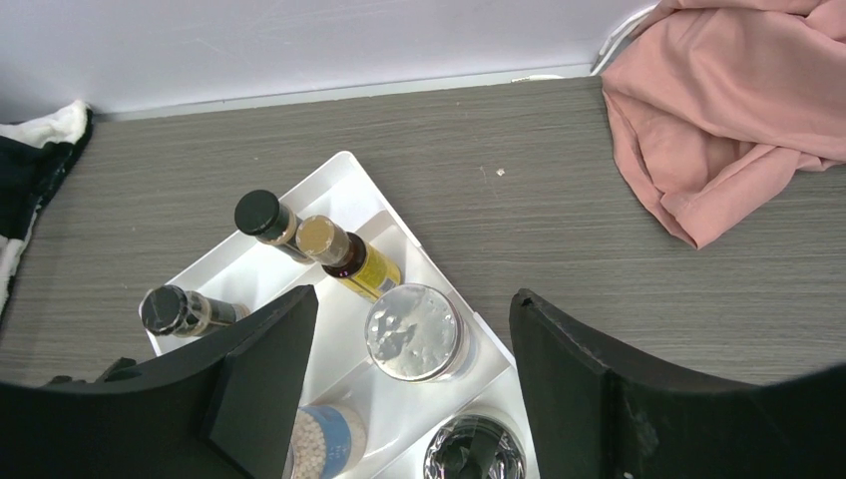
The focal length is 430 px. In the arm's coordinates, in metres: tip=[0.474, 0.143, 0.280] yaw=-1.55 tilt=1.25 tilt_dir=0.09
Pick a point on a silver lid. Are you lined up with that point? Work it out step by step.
Silver lid: at (412, 328)
Spot straight below the gripper: (452, 342)
Offset right in the picture: about -0.023 m
Offset up in the picture: about 0.009 m
Picture right, in the arm's axes = (cos(yaw), sin(yaw)) = (cos(-1.55), sin(-1.55)) = (0.021, -1.000)
Picture up, in the arm's axes = (-sin(yaw), cos(yaw)) = (1.000, 0.021)
Move = offset right * picture right + offset up * picture up = -0.023 * (0.021, -1.000) + 0.009 * (1.000, 0.021) = (0.009, 0.023) m
New position = tip + move = (0.474, 0.143) + (0.009, 0.023) = (0.483, 0.166) m
Length of the move = sqrt(0.009^2 + 0.023^2) = 0.025 m
Lined up (within 0.02 m)? 0.025 >= 0.02, so no
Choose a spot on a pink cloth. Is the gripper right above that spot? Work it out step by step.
Pink cloth: at (723, 85)
Spot straight below the gripper: (452, 342)
Offset right in the picture: about 0.216 m
Offset up in the picture: about 0.204 m
Picture right, in the arm's axes = (cos(yaw), sin(yaw)) = (cos(-1.55), sin(-1.55)) = (0.021, -1.000)
Picture up, in the arm's axes = (-sin(yaw), cos(yaw)) = (1.000, 0.021)
Move = offset right * picture right + offset up * picture up = 0.216 * (0.021, -1.000) + 0.204 * (1.000, 0.021) = (0.209, -0.212) m
New position = tip + move = (0.474, 0.143) + (0.209, -0.212) = (0.683, -0.069) m
Length of the move = sqrt(0.209^2 + (-0.212)^2) = 0.298 m
Lined up (within 0.02 m)? 0.298 >= 0.02, so no
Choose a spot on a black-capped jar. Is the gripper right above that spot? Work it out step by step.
Black-capped jar: at (268, 222)
Spot straight below the gripper: (452, 342)
Offset right in the picture: about -0.153 m
Offset up in the picture: about 0.109 m
Picture right, in the arm's axes = (cos(yaw), sin(yaw)) = (cos(-1.55), sin(-1.55)) = (0.021, -1.000)
Picture up, in the arm's axes = (-sin(yaw), cos(yaw)) = (1.000, 0.021)
Move = offset right * picture right + offset up * picture up = -0.153 * (0.021, -1.000) + 0.109 * (1.000, 0.021) = (0.106, 0.155) m
New position = tip + move = (0.474, 0.143) + (0.106, 0.155) = (0.580, 0.298) m
Length of the move = sqrt(0.106^2 + 0.155^2) = 0.188 m
Lined up (within 0.02 m)? 0.188 >= 0.02, so no
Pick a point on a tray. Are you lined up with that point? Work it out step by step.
Tray: at (244, 273)
Spot straight below the gripper: (452, 342)
Offset right in the picture: about -0.240 m
Offset up in the picture: about 0.103 m
Picture right, in the arm's axes = (cos(yaw), sin(yaw)) = (cos(-1.55), sin(-1.55)) = (0.021, -1.000)
Picture up, in the arm's axes = (-sin(yaw), cos(yaw)) = (1.000, 0.021)
Move = offset right * picture right + offset up * picture up = -0.240 * (0.021, -1.000) + 0.103 * (1.000, 0.021) = (0.098, 0.242) m
New position = tip + move = (0.474, 0.143) + (0.098, 0.242) = (0.572, 0.385) m
Length of the move = sqrt(0.098^2 + 0.242^2) = 0.261 m
Lined up (within 0.02 m)? 0.261 >= 0.02, so no
